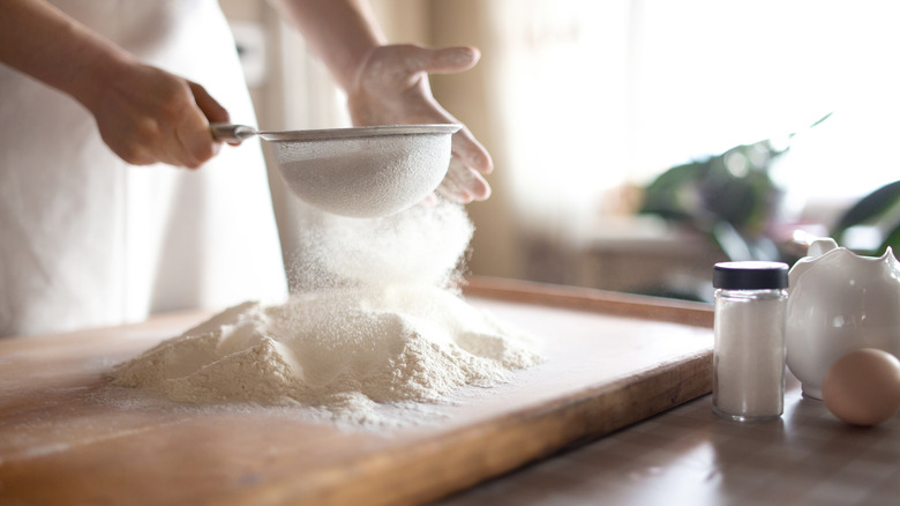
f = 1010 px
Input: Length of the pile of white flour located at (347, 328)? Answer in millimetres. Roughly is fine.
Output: 329mm
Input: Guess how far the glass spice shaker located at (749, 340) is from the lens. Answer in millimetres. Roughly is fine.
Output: 699mm
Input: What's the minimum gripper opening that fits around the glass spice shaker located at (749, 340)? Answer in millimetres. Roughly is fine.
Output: 48mm
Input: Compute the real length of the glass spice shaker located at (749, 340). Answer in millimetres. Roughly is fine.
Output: 110mm
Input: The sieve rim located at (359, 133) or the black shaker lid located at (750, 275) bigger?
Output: The sieve rim
